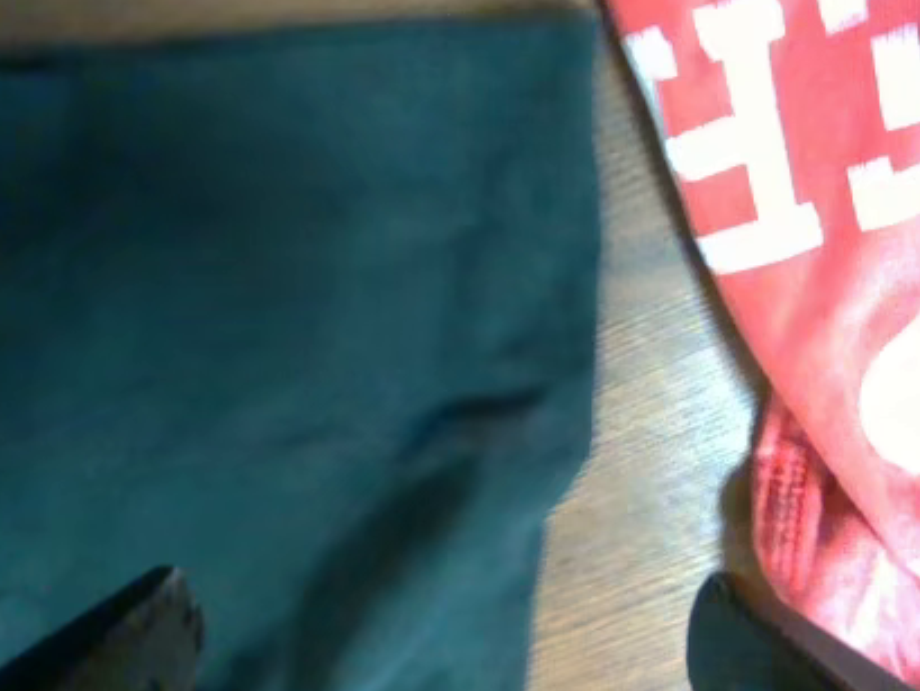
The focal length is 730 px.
Is the cloth @ 190,340 to the gripper's left or to its right? -> left
Distance from the jaw tips to the cloth @ 190,340 along the approach axis (inches)? Just the number. -> 3.4
